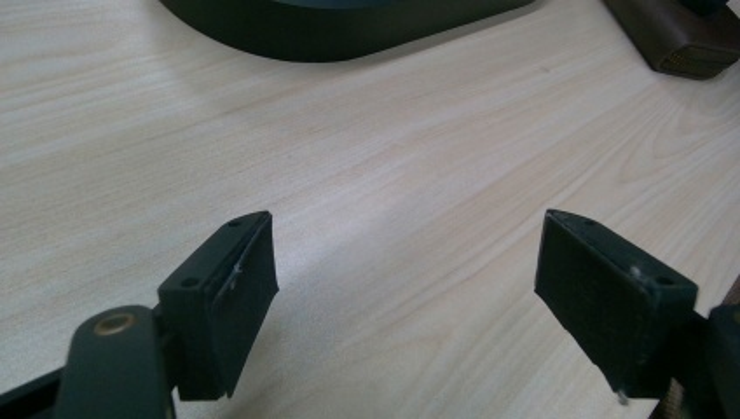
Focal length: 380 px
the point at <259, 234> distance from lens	3.4 inches
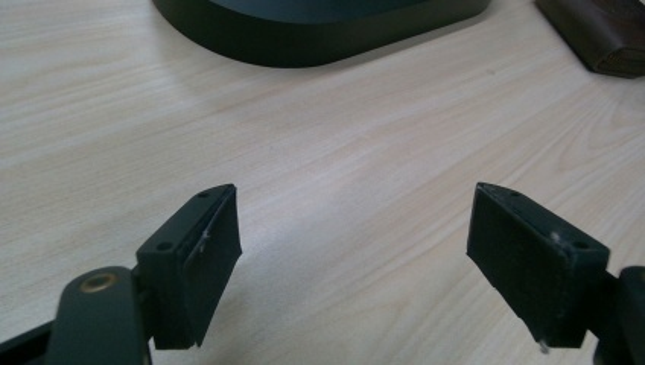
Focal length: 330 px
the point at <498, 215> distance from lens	3.3 inches
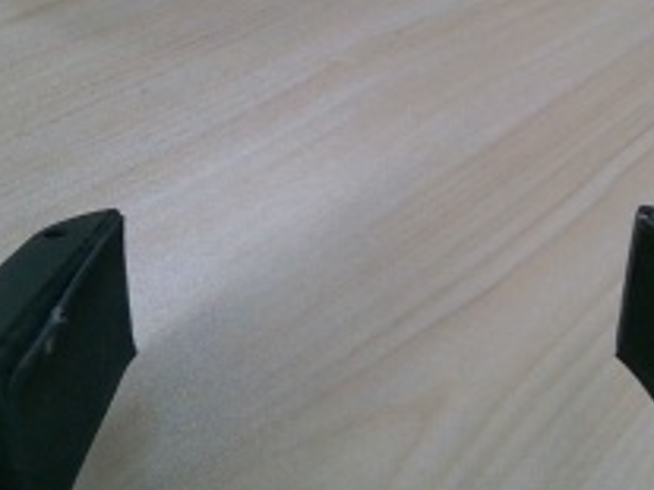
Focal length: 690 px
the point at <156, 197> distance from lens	5.6 inches
